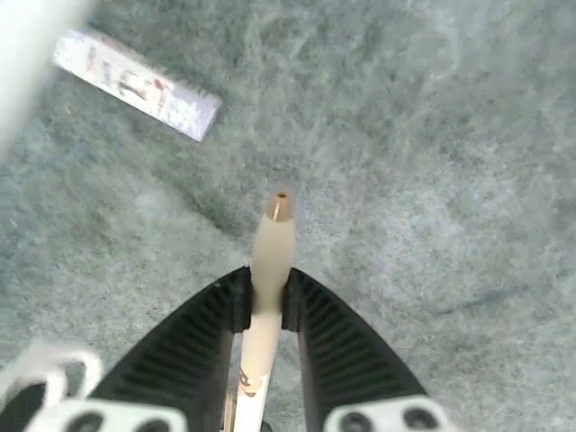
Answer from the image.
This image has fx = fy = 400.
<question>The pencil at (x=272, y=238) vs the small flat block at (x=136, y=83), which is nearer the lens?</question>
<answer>The pencil.</answer>
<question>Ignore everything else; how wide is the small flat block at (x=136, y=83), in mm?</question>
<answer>17 millimeters.</answer>
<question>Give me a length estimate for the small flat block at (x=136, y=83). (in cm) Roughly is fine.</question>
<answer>7 centimeters.</answer>
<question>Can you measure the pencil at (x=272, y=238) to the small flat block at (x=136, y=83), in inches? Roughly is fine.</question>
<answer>3 inches.</answer>
